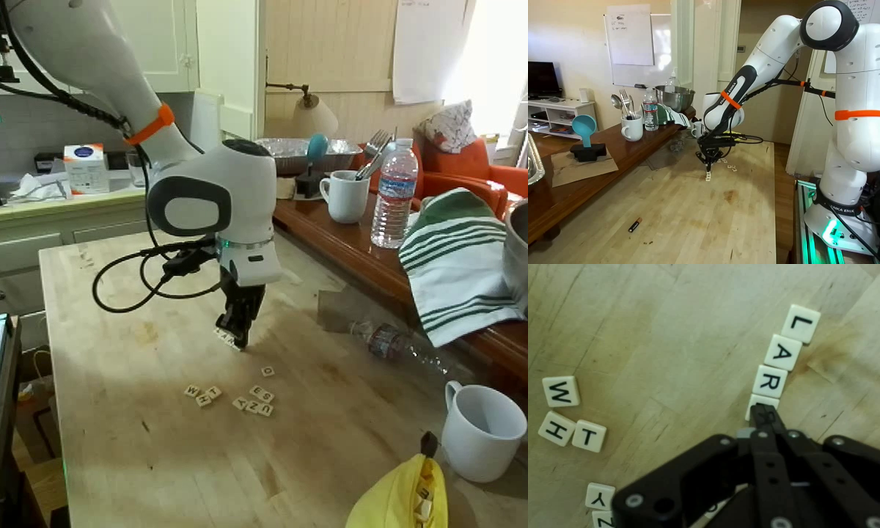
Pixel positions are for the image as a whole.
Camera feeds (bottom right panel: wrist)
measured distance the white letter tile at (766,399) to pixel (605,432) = 10.8 cm.
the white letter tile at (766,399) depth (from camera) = 17.2 cm.
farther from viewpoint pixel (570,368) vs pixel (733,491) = Pixel (570,368).
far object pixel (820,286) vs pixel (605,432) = Pixel (605,432).
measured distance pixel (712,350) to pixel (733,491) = 8.4 cm.
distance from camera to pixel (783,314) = 15.9 cm.
